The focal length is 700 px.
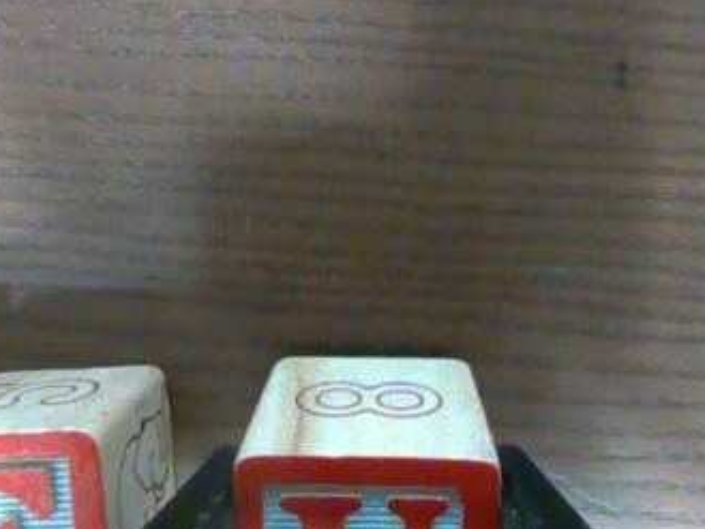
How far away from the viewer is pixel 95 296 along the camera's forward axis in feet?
0.362

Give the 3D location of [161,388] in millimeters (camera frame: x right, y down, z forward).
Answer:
(-30, 19, 110)

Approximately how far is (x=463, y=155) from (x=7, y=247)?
2.88 inches

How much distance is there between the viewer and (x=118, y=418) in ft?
0.308

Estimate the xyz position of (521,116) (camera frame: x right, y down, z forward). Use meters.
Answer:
(0.026, -0.023, 0.107)

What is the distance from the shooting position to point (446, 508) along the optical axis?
7.5 cm

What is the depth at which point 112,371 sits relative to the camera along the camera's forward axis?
0.109 meters

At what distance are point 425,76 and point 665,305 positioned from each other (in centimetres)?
5.2

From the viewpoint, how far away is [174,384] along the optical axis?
0.367ft

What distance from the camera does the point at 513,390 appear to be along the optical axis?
112 mm

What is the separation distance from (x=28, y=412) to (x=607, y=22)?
101mm

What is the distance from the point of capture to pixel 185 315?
0.363 ft

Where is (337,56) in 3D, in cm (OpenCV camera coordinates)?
(-0.2, -3.2, 10.6)

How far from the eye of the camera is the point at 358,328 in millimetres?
111

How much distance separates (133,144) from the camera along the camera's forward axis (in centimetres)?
10.8

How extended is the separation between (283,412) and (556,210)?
2.09 inches

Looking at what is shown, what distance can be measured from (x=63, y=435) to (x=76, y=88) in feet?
0.174

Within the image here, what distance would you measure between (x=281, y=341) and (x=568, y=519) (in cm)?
5.3
